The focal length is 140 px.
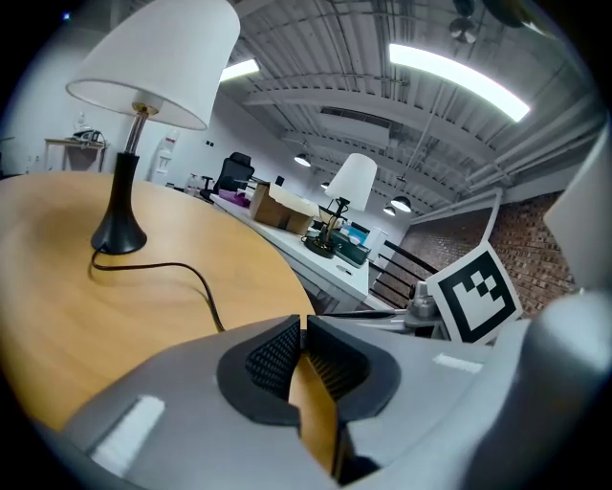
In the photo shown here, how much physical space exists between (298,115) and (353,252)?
4058 millimetres

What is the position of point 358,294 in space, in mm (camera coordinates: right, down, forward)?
(147, 140, 374)

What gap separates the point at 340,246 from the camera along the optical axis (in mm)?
634

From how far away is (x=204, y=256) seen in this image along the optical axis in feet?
0.75

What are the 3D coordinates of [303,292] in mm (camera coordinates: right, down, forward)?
(-3, 97, 279)

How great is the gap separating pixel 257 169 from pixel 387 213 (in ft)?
15.09

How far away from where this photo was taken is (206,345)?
2.20 inches

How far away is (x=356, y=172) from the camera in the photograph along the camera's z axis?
0.43 m

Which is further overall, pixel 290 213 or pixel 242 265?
pixel 290 213

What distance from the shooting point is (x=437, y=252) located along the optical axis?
2511 mm

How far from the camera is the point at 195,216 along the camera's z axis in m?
0.36

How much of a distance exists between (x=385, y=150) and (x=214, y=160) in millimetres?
4229

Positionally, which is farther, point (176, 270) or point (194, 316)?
point (176, 270)

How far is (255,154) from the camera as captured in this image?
3881mm

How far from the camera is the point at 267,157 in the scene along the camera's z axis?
14.003ft

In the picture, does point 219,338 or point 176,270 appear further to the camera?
point 176,270

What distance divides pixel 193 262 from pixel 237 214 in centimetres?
38.1
